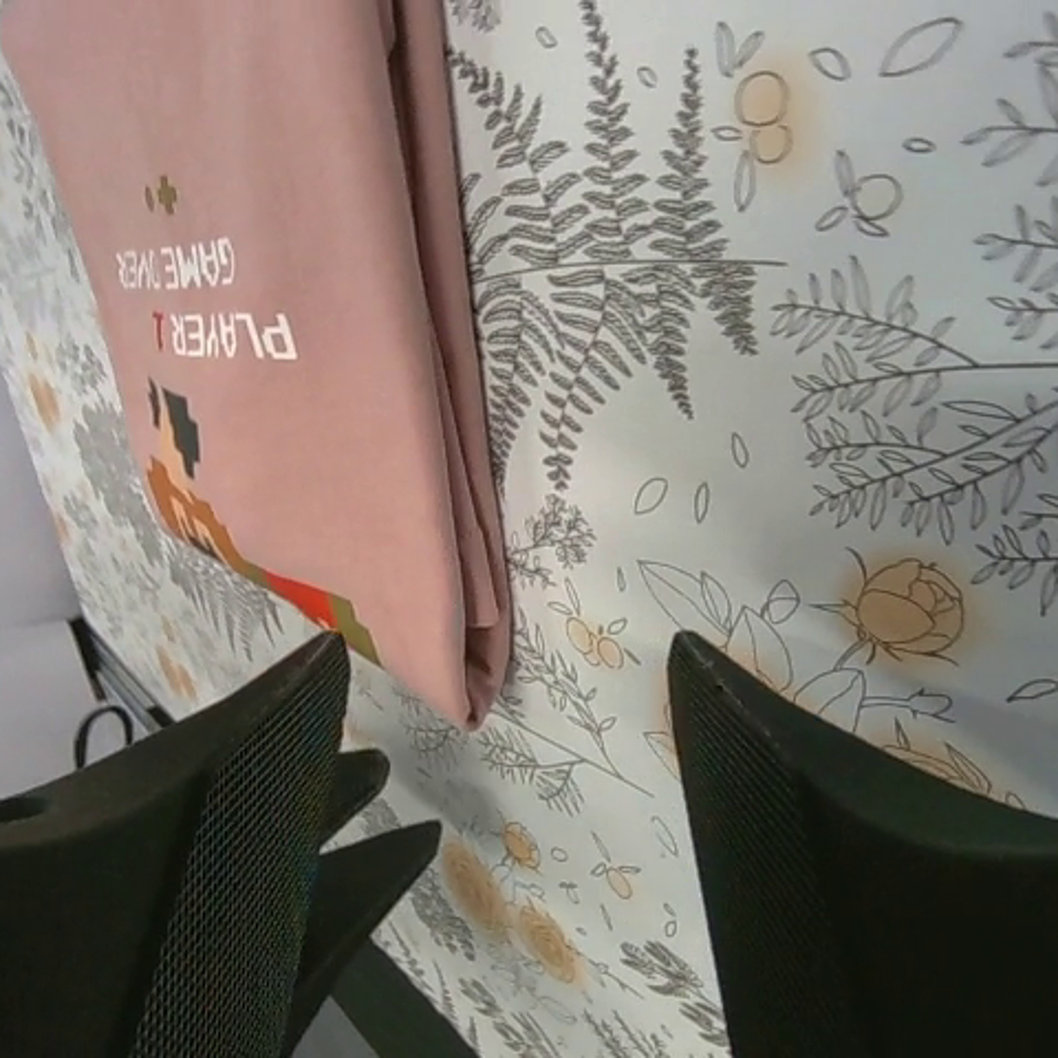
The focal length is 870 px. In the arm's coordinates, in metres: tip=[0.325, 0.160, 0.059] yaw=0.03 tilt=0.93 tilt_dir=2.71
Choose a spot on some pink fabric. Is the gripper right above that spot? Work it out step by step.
Pink fabric: pixel (252, 153)
Where the gripper would land: (690, 559)
Offset right in the image ≈ -0.126 m
Offset up in the image ≈ 0.070 m
Image right, in the arm's axes = (cos(yaw), sin(yaw)) = (cos(0.03), sin(0.03)) = (1.000, 0.030)
Image up, in the arm's axes = (-sin(yaw), cos(yaw)) = (-0.030, 1.000)
Move = offset right × image right + offset up × image up = -0.126 × (1.000, 0.030) + 0.070 × (-0.030, 1.000) = (-0.128, 0.066) m
Goal = tip + move = (0.325, 0.160) + (-0.128, 0.066) = (0.197, 0.226) m
Distance to move = √((-0.128)² + 0.066²) = 0.144 m
Lined up (within 0.02 m)? 0.144 ≥ 0.02, so no
